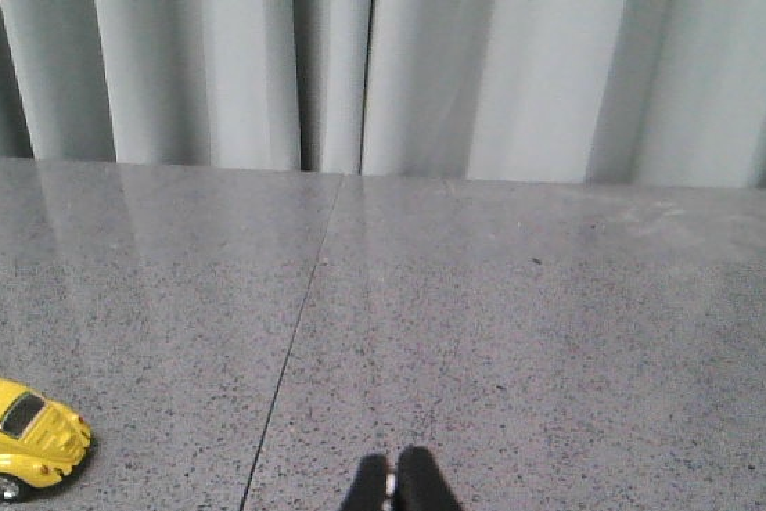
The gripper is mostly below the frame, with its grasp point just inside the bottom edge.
(1) how far ahead along the gripper direction is the yellow beetle @ (14, 436)
[cm] No need to be exact.
Solution: 16
(2) L/R offset to the yellow beetle @ (14, 436) from the tips? [cm] No need to be exact.
Solution: 16 left
